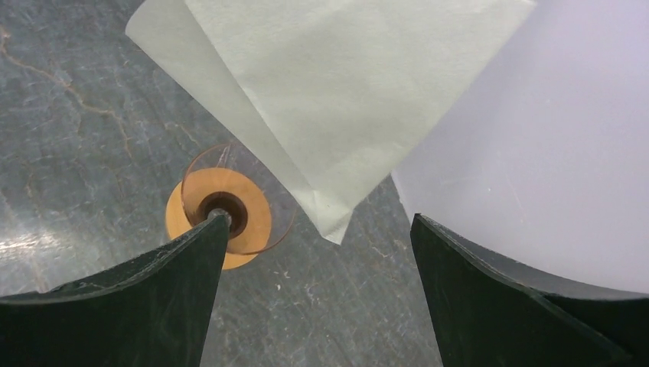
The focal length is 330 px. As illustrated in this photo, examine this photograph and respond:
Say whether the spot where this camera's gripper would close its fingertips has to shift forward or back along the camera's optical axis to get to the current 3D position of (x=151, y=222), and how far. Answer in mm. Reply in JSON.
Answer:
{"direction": "forward", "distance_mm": 322}

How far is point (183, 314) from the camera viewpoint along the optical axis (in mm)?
101

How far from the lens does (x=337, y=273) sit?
603 millimetres

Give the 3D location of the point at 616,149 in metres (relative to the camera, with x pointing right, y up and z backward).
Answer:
(0.415, 0.049, -0.463)

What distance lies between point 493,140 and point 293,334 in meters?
0.48

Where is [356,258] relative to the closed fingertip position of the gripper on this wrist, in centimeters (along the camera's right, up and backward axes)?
(6.6, -12.7, -48.8)

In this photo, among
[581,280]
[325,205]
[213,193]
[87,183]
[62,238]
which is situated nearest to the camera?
[325,205]

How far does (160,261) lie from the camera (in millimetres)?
94

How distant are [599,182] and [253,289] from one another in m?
0.54

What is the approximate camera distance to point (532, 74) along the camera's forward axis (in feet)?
1.75

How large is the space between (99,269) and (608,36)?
753mm

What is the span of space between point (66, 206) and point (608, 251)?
761 millimetres

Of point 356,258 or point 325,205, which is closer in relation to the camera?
point 325,205

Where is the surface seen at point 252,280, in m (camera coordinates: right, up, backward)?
(-0.110, -0.152, -0.517)

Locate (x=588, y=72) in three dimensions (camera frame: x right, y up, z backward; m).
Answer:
(0.386, 0.164, -0.476)

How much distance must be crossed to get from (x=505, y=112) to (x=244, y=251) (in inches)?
19.51

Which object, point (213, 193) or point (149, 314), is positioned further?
point (213, 193)

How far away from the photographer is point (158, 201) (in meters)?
0.48

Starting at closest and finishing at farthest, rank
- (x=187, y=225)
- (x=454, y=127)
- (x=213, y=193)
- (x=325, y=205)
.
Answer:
(x=325, y=205)
(x=187, y=225)
(x=213, y=193)
(x=454, y=127)

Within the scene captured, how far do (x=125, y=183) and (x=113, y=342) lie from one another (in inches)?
18.48

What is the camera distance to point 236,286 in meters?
0.50

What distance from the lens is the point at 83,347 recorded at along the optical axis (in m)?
0.06

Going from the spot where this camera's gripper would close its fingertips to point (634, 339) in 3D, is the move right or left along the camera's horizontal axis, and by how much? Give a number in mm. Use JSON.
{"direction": "right", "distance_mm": 47}

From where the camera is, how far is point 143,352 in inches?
3.13

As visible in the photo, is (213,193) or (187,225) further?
(213,193)

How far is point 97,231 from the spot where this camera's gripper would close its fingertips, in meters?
0.41

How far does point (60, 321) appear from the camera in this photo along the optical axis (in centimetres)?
5.5
